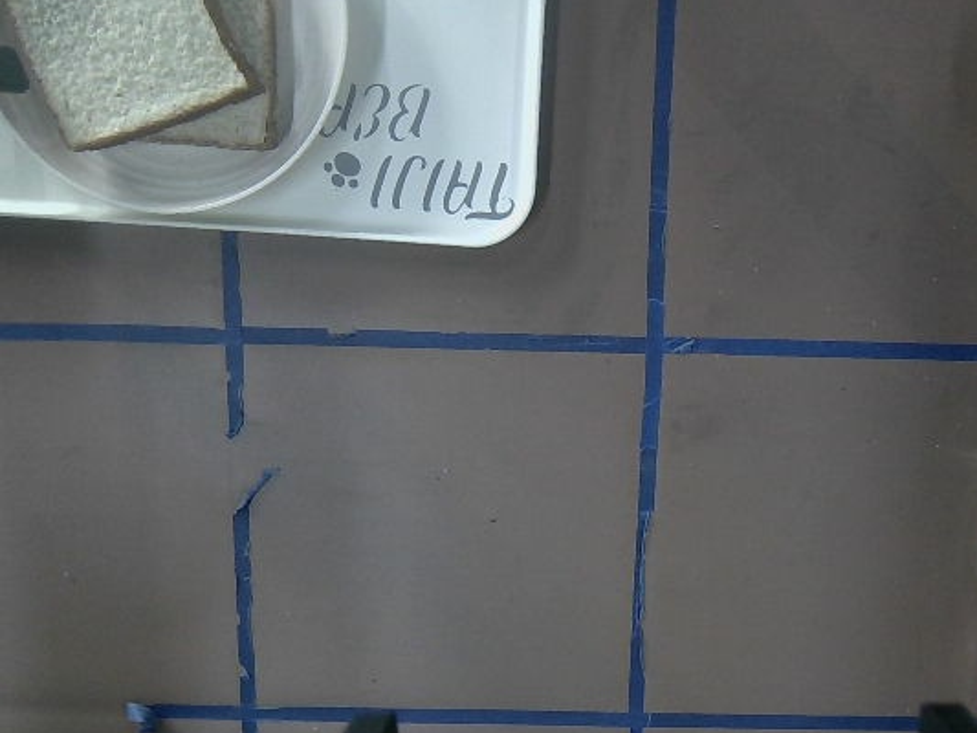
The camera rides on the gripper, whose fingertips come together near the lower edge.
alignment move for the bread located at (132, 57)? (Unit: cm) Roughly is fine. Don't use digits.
left twenty-five centimetres, up twenty-one centimetres
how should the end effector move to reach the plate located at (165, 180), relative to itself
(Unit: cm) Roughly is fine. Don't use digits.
left twenty-five centimetres, up sixteen centimetres, forward thirty-four centimetres
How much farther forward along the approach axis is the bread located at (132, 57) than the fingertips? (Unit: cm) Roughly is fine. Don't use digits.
thirty centimetres
